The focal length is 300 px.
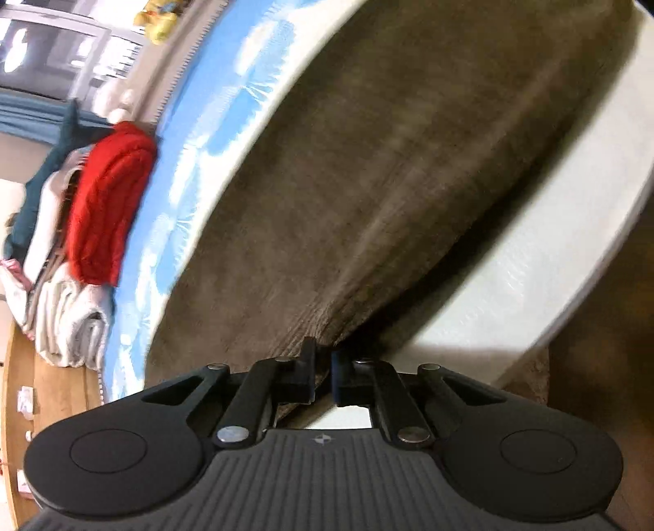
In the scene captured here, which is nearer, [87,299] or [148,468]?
[148,468]

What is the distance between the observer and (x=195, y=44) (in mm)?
957

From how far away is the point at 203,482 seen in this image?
41mm

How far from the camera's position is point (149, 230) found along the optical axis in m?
0.657

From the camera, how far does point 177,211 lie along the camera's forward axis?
483 millimetres

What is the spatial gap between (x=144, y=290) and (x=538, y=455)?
2.349ft

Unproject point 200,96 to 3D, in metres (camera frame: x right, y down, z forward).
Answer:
(-0.295, -0.425, 0.583)

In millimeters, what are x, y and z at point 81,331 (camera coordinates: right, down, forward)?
(-1082, 245, 1008)

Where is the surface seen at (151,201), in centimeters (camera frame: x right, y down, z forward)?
(-47.2, -20.2, 71.3)

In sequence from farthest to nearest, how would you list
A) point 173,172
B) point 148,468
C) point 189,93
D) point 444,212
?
1. point 189,93
2. point 173,172
3. point 444,212
4. point 148,468

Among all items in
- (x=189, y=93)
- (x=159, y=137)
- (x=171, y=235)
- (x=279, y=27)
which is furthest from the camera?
(x=159, y=137)

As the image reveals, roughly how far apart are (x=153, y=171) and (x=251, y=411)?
0.988 metres

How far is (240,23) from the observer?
1.762 ft

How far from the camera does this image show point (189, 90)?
72.4 centimetres

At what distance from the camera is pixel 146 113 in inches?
41.51

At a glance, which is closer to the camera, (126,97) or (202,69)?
(202,69)

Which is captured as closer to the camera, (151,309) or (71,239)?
(151,309)

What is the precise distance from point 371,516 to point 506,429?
0.123ft

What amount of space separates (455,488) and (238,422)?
47 millimetres

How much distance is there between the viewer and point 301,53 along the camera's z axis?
0.280 metres

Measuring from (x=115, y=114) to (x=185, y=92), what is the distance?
0.598m

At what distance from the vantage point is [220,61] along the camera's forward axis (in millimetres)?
550

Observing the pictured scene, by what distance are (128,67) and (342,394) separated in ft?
5.941
